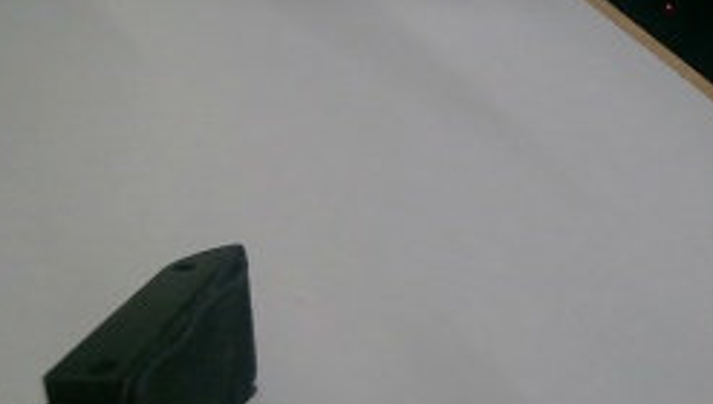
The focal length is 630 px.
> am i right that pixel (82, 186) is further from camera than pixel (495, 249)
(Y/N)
N.
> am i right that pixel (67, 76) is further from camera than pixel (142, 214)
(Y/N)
Y.
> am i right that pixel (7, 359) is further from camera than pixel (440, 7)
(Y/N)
N.
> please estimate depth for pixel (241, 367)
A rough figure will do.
About 91 millimetres.
